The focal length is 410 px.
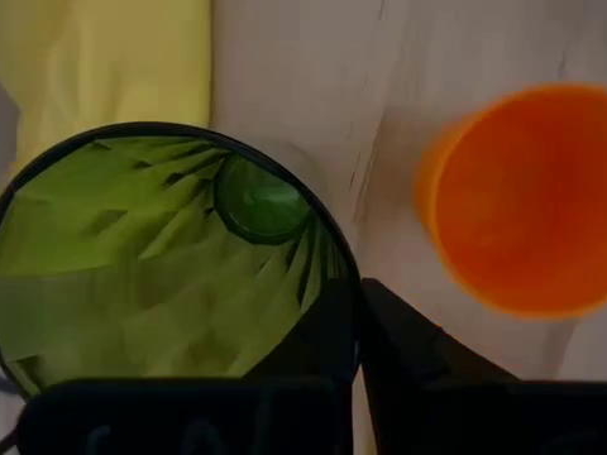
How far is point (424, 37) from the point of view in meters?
0.214

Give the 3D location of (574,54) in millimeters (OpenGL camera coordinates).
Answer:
(140, 89, -204)

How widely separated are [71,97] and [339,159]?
14.1 cm

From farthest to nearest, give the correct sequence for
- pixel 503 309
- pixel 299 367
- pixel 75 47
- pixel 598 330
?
pixel 598 330 → pixel 75 47 → pixel 503 309 → pixel 299 367

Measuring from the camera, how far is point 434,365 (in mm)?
61

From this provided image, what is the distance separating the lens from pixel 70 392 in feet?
0.116

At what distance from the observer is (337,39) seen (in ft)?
0.725

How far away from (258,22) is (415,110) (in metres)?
0.098

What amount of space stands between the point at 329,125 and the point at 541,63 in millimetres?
116

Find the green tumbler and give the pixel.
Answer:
(156,259)

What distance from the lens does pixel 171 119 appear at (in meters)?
0.222

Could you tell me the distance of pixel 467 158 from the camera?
219 mm

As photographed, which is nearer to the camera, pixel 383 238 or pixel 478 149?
pixel 478 149

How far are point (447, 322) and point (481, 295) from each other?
0.093m

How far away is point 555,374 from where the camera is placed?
0.238 metres

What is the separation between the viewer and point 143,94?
8.53 inches

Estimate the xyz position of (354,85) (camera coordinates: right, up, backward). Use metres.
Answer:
(0.028, 0.078, -0.224)

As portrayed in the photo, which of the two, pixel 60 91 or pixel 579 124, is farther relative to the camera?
pixel 60 91
